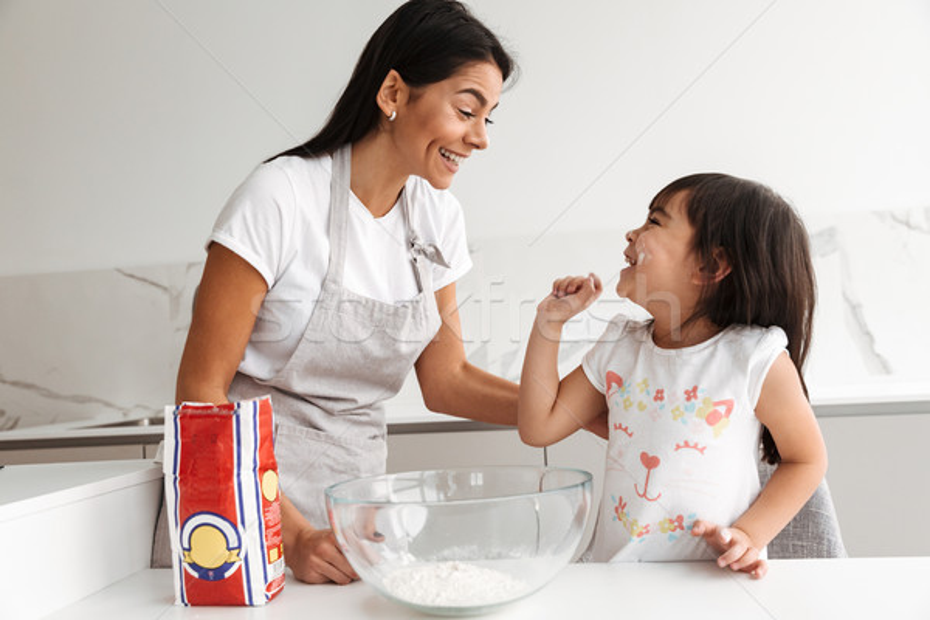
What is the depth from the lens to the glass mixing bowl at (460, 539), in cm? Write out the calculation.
Edges: (326, 510), (591, 510)
Real span across the view ≈ 22.3 cm
Apparent span = 591 − 326 = 265 px
Focal length ≈ 850 px
Distance = focal length × real span ÷ apparent span = 850 × 22.3 ÷ 265 = 71.5 cm
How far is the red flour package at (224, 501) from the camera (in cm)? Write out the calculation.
Edges: (213, 404), (229, 606)
Real span across the view ≈ 18.7 cm
Apparent span = √((229 − 213)² + (606 − 404)²) = 203 px
Distance = focal length × real span ÷ apparent span = 850 × 18.7 ÷ 203 = 78.3 cm
